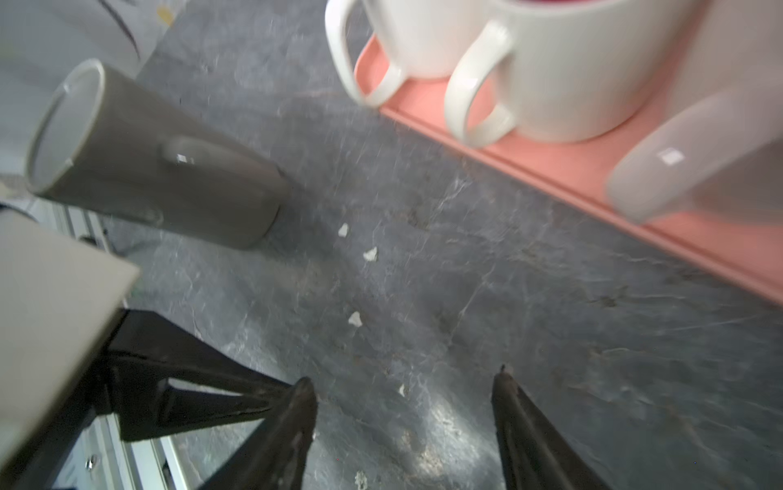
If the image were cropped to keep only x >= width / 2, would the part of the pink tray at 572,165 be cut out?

No.

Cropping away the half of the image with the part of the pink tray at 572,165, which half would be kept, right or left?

Left.

